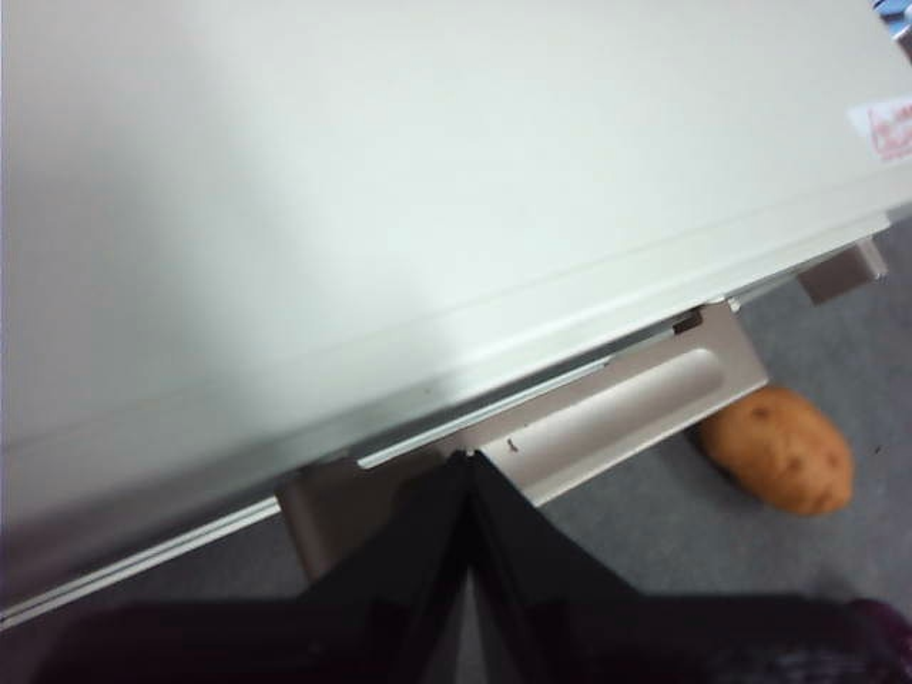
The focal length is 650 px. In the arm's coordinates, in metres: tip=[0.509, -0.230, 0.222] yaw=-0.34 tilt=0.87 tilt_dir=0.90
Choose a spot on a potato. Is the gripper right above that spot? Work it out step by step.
Potato: pixel (787, 455)
Spot straight below the gripper: (471, 498)
Offset right in the picture: about 0.246 m
Offset up in the picture: about 0.073 m
Picture right, in the arm's axes = (cos(yaw), sin(yaw)) = (cos(-0.34), sin(-0.34)) = (0.943, -0.333)
Picture up, in the arm's axes = (-sin(yaw), cos(yaw)) = (0.333, 0.943)
Move = offset right * picture right + offset up * picture up = 0.246 * (0.943, -0.333) + 0.073 * (0.333, 0.943) = (0.256, -0.013) m
Target = tip + move = (0.509, -0.230) + (0.256, -0.013) = (0.765, -0.243) m
Length of the move = sqrt(0.256^2 + (-0.013)^2) = 0.256 m
Lined up (within 0.02 m)? 0.256 >= 0.02, so no
